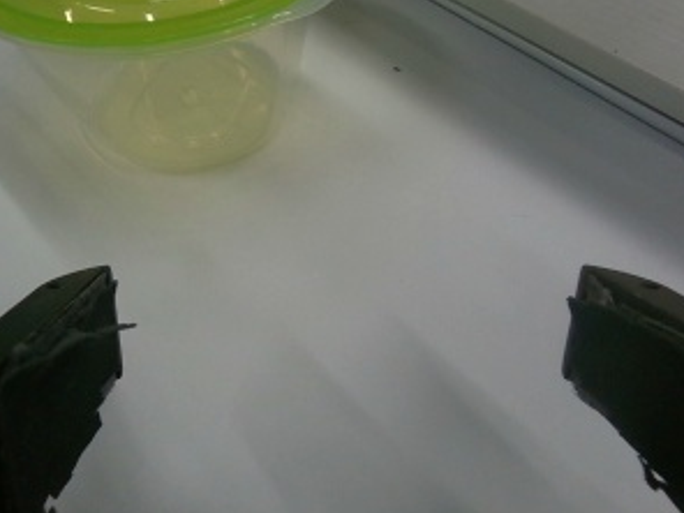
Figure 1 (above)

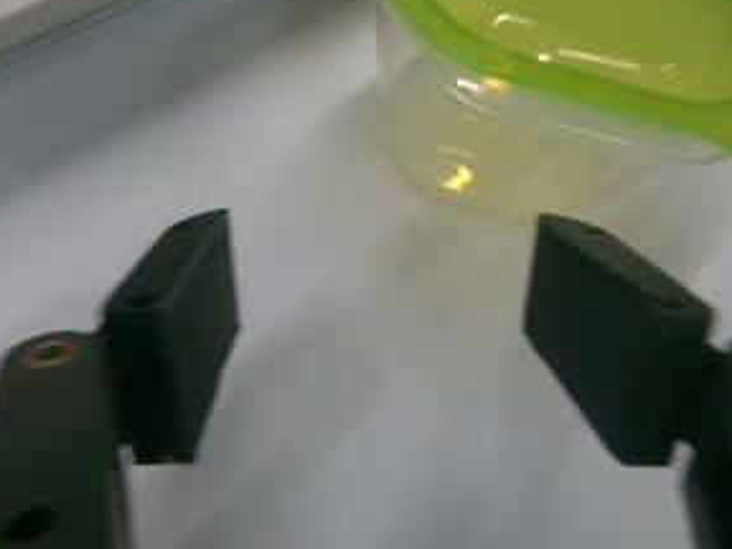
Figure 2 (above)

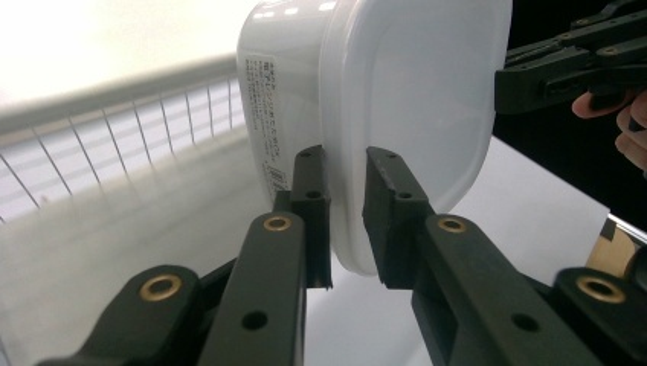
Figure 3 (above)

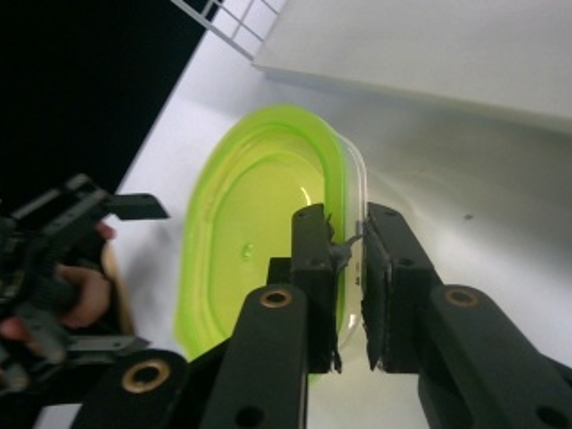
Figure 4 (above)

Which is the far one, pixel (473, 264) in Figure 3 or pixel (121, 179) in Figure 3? The farther one is pixel (121, 179) in Figure 3.
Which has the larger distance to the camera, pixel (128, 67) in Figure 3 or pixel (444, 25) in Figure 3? Probably pixel (128, 67) in Figure 3.
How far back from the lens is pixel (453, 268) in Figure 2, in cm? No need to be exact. It's roughly 15cm from the lens.
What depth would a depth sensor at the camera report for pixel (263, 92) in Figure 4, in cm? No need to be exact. Approximately 31cm.
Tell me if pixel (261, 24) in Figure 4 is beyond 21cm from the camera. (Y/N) Y
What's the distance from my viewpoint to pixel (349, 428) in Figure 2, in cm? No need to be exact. I'd estimate 13cm.
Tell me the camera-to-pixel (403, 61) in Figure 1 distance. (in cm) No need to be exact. The camera is 20cm from pixel (403, 61) in Figure 1.
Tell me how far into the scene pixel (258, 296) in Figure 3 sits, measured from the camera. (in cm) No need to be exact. Looks like 5cm.
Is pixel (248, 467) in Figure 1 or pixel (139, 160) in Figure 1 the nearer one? The nearer one is pixel (248, 467) in Figure 1.
